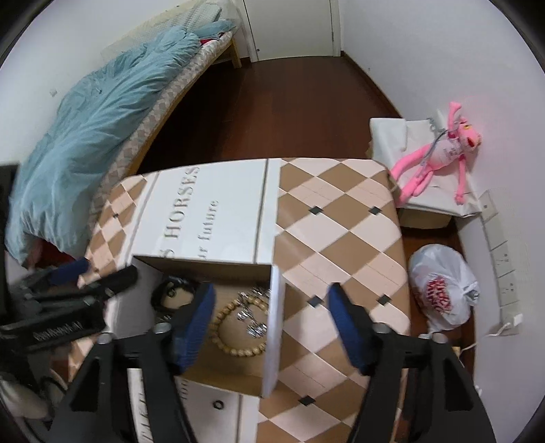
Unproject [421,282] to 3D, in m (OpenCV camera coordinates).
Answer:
(0.442, 0.174, 0.495)

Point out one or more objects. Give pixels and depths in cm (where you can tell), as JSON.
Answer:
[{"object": "pink plush toy", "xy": [441, 159], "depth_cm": 50.6}, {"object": "teal duvet", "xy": [94, 135]}, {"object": "bead bracelet", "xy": [235, 329]}, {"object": "white plastic bag", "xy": [441, 290], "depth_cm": 40.8}]

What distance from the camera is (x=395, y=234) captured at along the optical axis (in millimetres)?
245

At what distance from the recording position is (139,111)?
0.508 meters

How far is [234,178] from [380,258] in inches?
9.63

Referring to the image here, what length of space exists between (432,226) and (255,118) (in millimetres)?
1068

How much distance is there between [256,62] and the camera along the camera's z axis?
5.717 feet

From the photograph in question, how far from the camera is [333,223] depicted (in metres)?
0.267

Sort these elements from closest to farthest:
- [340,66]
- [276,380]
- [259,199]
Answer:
1. [276,380]
2. [259,199]
3. [340,66]

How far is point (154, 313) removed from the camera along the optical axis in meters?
0.234

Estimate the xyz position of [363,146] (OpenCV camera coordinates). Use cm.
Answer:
(45.2, -37.8, 93.6)

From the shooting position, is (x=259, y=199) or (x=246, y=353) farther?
(x=259, y=199)

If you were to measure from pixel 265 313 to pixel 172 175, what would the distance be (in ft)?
0.985

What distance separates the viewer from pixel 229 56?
5.403ft

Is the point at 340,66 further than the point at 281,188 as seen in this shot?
Yes

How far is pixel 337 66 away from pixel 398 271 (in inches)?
78.34

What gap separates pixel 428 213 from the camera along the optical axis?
21.25 inches

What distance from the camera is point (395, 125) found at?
2.186 feet
